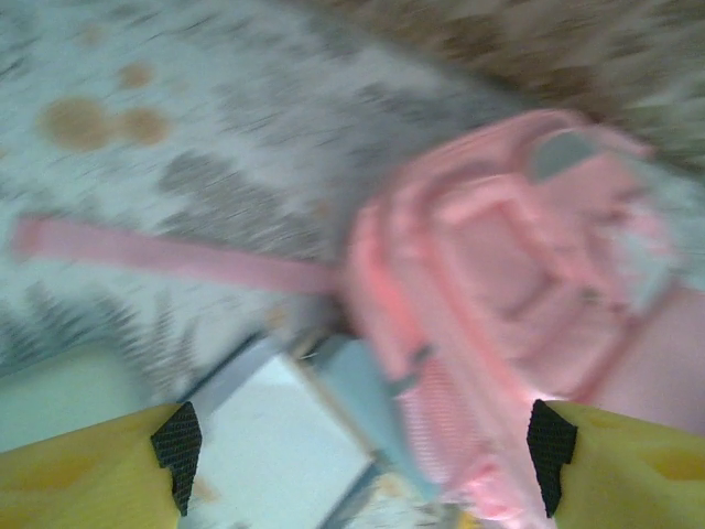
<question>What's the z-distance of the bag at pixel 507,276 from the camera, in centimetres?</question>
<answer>About 30.0 cm.</answer>
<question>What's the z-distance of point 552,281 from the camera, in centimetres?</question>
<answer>About 31.3 cm.</answer>
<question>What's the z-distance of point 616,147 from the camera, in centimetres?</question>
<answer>About 57.1 cm.</answer>
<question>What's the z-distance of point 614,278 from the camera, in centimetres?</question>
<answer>About 33.4 cm.</answer>
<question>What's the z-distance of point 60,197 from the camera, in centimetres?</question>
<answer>About 27.6 cm.</answer>
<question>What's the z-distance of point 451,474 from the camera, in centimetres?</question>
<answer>About 27.6 cm.</answer>
